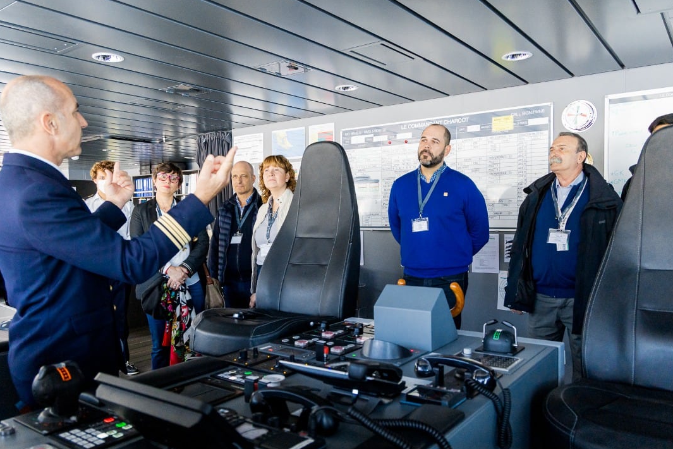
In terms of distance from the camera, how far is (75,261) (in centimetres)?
120

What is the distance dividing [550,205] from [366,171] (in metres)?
2.51

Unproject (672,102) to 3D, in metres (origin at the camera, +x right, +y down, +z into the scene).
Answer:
(2.31, -0.83, 3.74)

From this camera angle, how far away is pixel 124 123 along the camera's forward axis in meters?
5.70

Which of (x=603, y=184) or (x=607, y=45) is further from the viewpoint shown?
(x=607, y=45)

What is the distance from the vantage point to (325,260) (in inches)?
85.6

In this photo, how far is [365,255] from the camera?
5252 millimetres

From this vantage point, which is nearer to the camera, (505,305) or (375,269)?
(505,305)

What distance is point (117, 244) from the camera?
1.20 metres

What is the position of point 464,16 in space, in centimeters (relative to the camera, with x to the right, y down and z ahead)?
(67, -109, 282)

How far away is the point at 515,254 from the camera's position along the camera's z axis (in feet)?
9.49

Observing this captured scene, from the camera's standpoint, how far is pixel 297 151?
570 cm

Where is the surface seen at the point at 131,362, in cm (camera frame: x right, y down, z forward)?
(-162, 109, 403)

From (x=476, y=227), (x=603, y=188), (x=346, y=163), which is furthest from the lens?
(x=476, y=227)

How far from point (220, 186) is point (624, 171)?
3487 millimetres

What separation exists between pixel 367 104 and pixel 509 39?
1.88m

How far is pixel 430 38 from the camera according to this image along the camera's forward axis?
124 inches

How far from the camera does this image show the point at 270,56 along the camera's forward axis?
11.3 feet

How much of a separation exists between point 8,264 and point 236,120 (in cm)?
462

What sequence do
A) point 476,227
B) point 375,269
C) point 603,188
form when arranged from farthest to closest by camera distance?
point 375,269 → point 476,227 → point 603,188

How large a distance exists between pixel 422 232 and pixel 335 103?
6.96ft

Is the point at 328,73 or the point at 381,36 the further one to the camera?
the point at 328,73

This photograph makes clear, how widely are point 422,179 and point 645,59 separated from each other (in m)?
1.79
